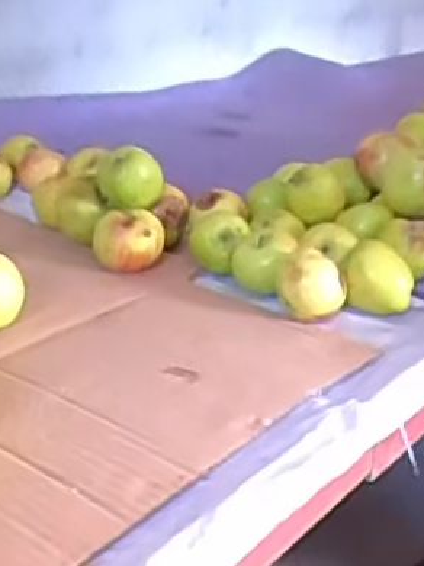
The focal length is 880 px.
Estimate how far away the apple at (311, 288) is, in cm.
73.6
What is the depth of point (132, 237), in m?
0.774
